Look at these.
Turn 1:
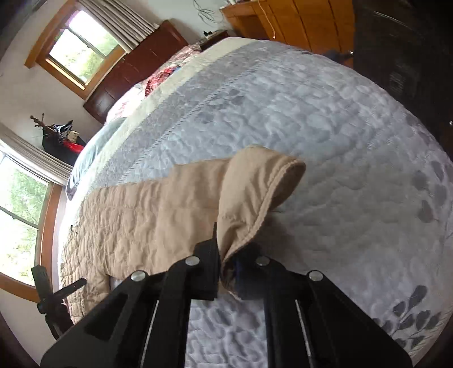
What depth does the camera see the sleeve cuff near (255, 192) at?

roughly 88 millimeters

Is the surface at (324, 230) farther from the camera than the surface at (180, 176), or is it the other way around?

the surface at (180, 176)

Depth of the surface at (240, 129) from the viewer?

roughly 199 millimeters

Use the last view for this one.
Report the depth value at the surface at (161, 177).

roughly 238 millimeters

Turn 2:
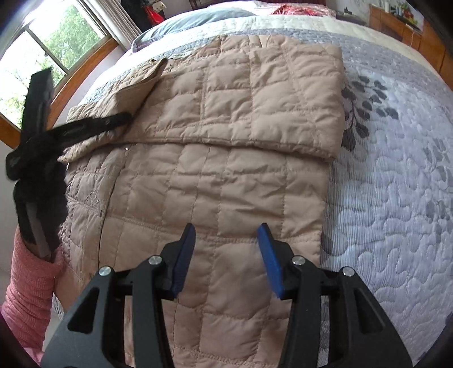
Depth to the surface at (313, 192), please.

roughly 119 millimeters

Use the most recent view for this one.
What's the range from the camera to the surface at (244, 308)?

roughly 100 millimeters

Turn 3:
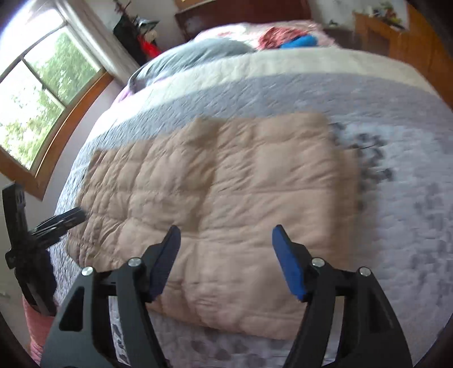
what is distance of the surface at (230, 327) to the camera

roughly 134 millimeters

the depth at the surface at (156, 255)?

roughly 80 millimeters

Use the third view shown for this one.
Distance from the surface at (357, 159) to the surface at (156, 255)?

roughly 241 millimeters

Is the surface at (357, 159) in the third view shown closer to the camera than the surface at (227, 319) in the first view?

no

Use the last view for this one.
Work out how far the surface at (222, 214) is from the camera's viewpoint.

roughly 186 millimeters

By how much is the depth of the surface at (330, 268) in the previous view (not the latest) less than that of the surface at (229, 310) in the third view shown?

31 millimeters

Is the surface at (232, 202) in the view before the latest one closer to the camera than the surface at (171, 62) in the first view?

yes

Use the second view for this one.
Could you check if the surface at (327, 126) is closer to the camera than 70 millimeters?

no

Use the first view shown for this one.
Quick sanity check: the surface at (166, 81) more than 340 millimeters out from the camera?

yes

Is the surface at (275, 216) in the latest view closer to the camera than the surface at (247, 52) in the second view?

yes

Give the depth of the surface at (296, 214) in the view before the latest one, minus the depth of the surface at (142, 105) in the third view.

-350 millimeters

